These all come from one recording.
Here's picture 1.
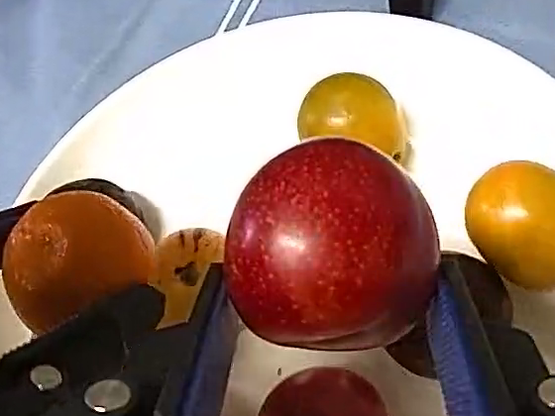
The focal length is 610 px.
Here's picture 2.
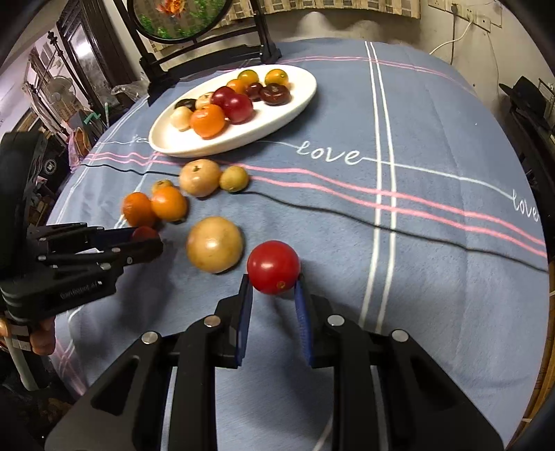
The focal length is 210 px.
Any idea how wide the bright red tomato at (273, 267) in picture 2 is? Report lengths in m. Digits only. 0.029
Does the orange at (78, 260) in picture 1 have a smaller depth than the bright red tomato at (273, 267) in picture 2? Nope.
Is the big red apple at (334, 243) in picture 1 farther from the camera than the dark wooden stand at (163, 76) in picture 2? Nope.
